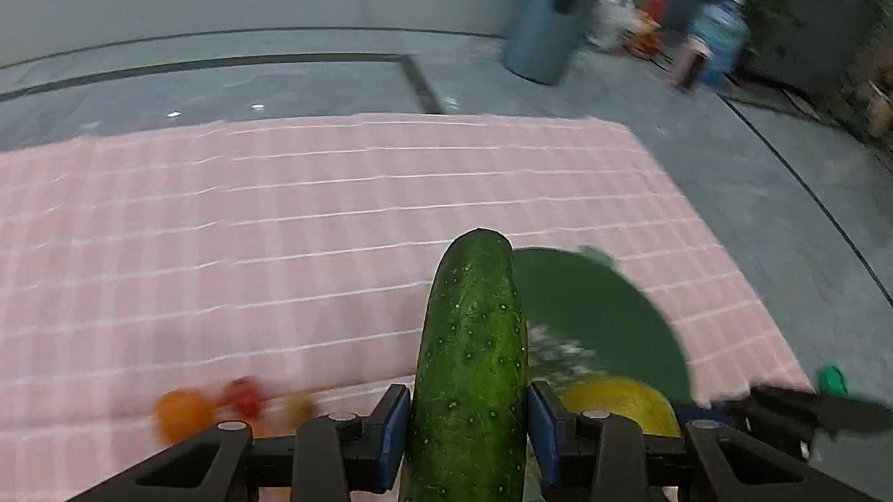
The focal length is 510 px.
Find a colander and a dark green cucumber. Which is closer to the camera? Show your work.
Colander: pixel (592, 311), depth ≈ 40.5 cm
Dark green cucumber: pixel (471, 358), depth ≈ 13.7 cm
Compare the depths: 13.7 < 40.5
Answer: dark green cucumber
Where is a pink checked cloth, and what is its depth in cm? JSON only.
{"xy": [200, 243], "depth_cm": 39.0}
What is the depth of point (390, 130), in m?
0.551
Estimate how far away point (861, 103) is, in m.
2.651
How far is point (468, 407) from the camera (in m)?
0.128
